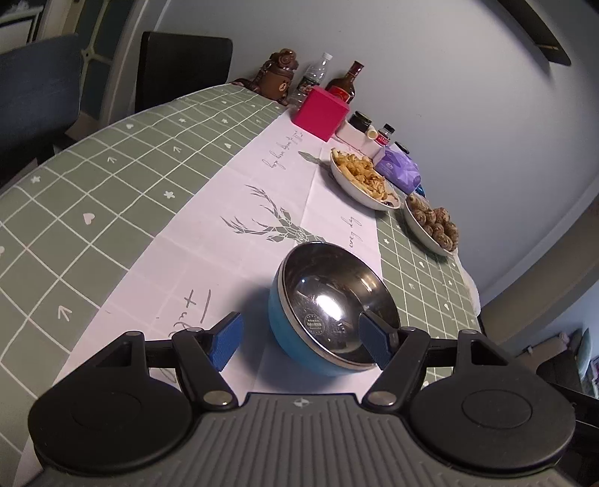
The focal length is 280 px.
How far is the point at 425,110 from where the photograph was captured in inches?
33.26

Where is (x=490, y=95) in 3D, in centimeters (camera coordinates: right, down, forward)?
(71.5, -58.6, 74.9)

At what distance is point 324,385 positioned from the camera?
24.4 cm

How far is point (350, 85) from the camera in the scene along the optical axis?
790mm

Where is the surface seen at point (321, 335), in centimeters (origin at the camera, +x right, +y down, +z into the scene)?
(1.9, 7.5, 24.1)

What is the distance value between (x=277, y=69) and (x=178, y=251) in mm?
721

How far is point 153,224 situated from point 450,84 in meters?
1.027

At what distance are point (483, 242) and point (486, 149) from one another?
0.479 m

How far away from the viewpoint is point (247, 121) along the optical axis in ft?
1.852

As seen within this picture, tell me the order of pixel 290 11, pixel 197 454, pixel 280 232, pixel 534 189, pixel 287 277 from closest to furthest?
pixel 197 454 → pixel 287 277 → pixel 280 232 → pixel 290 11 → pixel 534 189

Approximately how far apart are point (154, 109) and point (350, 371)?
0.507 metres

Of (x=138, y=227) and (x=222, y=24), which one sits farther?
(x=222, y=24)

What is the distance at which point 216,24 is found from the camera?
718 millimetres

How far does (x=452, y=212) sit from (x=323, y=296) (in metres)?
1.055

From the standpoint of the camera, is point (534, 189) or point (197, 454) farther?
point (534, 189)

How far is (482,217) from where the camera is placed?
1.073m

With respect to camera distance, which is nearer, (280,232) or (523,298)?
(280,232)

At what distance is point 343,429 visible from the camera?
0.165 feet

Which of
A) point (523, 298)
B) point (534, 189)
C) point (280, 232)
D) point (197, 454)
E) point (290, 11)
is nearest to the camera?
point (197, 454)

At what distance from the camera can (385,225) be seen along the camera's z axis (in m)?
0.572

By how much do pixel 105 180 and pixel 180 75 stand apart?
40.9 centimetres

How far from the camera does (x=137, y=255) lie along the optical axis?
0.229 m

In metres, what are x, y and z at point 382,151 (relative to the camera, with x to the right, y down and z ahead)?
(0.257, -0.310, 0.809)
